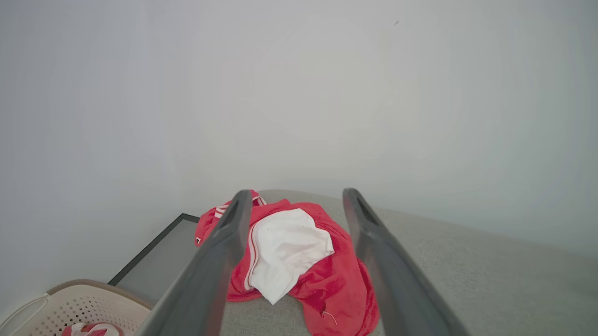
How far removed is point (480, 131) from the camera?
1.574 feet

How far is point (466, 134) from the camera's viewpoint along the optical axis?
49.0 cm

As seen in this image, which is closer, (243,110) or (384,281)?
(384,281)

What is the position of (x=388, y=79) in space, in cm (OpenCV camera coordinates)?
(19.6, -17.7, 48.5)

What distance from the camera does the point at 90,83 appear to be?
0.51 m

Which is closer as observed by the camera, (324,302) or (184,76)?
(324,302)

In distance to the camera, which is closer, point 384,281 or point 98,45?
point 384,281

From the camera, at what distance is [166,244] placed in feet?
2.51

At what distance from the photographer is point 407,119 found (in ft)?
1.67

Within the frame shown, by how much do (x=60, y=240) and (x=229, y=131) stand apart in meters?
0.47

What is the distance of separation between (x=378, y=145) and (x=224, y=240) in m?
0.53

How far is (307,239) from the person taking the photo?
30.9 centimetres

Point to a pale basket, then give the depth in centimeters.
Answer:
(80, 303), 48.8 centimeters

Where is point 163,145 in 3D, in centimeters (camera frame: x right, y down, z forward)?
(-43.5, -5.5, 74.2)

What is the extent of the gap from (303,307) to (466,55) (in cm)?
52.6

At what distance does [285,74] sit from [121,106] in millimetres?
440

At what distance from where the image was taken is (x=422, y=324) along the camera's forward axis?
51mm

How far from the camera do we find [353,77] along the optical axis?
0.50m
